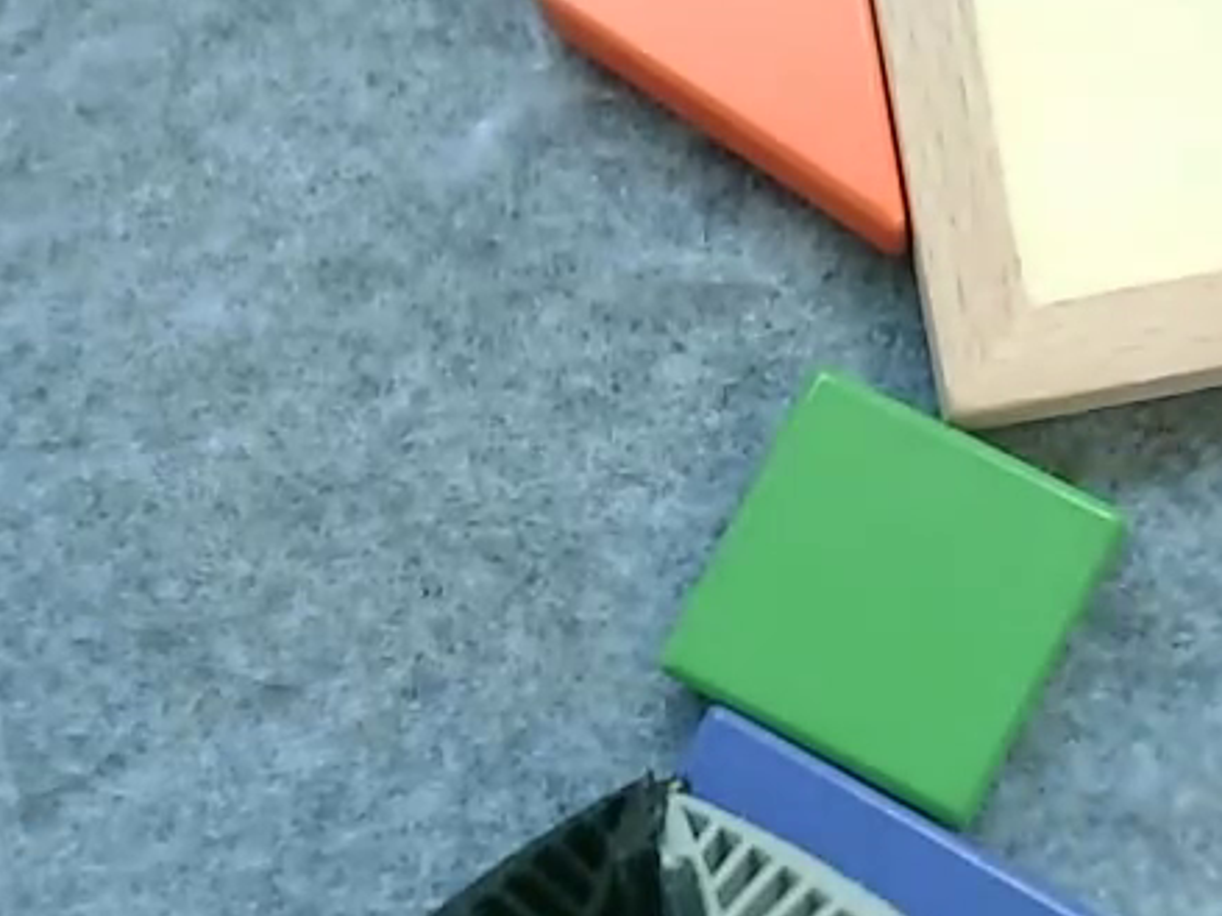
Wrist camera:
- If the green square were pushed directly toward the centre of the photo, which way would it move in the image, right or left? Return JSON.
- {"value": "left"}
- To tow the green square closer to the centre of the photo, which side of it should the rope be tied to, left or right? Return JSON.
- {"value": "left"}
